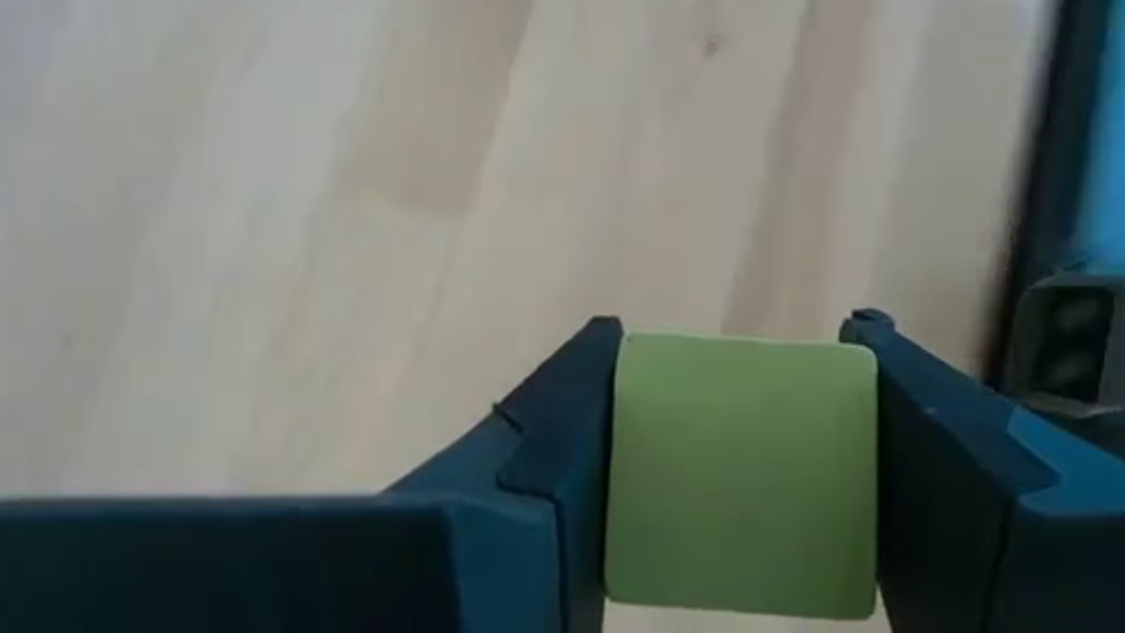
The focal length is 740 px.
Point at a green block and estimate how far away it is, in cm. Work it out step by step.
Location: (741, 497)
Endpoints: (612, 468), (874, 483)
Span in the image = √((874 − 612)² + (483 − 468)²) = 262 px
Real span ≈ 2.9 cm
Depth = focal length × real span ÷ span in the image = 740 × 2.9 ÷ 262 = 8.2 cm
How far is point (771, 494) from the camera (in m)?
0.079
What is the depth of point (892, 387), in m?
0.081
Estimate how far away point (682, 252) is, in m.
0.255
